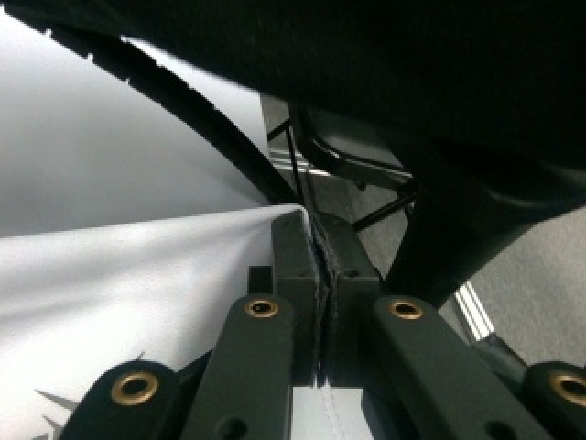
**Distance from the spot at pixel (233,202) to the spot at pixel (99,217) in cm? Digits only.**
5.3

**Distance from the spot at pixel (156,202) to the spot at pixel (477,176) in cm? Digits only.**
12.0

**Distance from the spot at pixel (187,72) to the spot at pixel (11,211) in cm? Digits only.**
12.1

